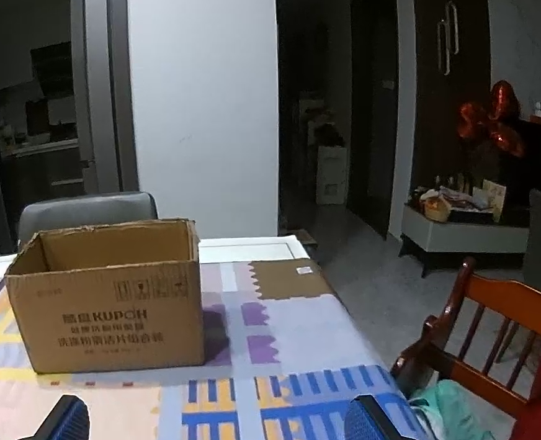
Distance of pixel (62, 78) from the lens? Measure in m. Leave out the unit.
3.163
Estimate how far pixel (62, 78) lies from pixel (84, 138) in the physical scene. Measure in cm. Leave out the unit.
210.8
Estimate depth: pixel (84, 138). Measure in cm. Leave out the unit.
167.2
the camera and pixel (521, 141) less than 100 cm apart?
No
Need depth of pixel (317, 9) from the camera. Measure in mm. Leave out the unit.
3774
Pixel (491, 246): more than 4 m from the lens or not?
No
